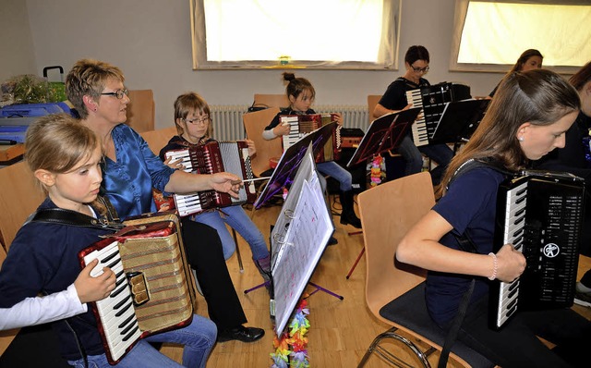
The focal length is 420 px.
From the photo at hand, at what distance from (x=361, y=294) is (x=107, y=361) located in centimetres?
179

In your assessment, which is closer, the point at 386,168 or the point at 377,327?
the point at 377,327

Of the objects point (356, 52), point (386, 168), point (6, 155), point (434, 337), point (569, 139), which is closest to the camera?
point (434, 337)

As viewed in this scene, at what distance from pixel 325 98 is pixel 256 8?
135cm

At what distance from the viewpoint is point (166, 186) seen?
224 centimetres

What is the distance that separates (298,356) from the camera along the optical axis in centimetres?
172

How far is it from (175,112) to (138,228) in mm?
1377

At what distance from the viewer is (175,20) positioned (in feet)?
16.5

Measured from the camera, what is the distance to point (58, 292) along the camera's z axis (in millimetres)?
1283

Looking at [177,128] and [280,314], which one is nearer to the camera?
[280,314]

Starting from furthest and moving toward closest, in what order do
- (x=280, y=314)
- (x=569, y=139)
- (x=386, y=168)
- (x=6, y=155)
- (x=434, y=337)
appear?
1. (x=386, y=168)
2. (x=6, y=155)
3. (x=569, y=139)
4. (x=434, y=337)
5. (x=280, y=314)

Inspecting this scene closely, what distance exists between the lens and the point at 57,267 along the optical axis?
51.2 inches

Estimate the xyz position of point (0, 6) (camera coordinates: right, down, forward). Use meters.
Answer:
(-3.02, -1.82, 4.34)

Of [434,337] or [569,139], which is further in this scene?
[569,139]

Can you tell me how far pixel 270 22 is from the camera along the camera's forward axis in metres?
5.01

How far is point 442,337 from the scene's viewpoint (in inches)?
61.3

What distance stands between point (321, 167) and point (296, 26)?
2329 mm

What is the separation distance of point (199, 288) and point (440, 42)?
4425 mm

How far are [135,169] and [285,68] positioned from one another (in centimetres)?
342

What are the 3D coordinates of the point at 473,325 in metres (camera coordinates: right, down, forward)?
(0.63, 0.50, 1.49)

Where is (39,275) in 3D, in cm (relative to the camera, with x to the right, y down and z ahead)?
(-76, 27, 125)

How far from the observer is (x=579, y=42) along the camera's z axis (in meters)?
5.38

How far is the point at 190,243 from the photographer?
217cm
